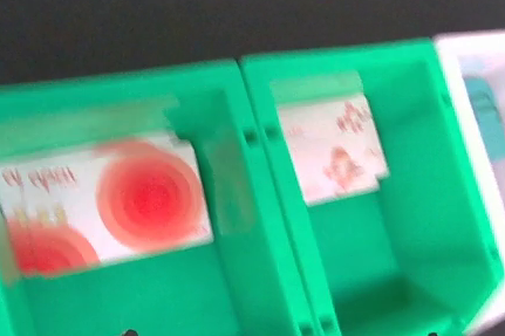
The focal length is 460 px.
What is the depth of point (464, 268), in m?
0.266
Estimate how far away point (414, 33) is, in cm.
36.0
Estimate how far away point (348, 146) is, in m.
0.287
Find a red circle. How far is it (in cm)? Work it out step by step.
Position in the image: (150, 200)
Opposite edges: (105, 223), (196, 175)
Span in pixels = √((196 - 105)² + (223 - 175)²) = 103 px
Physical span ≈ 5.3 cm
Distance = focal length × physical span / span in pixels = 460 × 5.3 / 103 = 23.7 cm
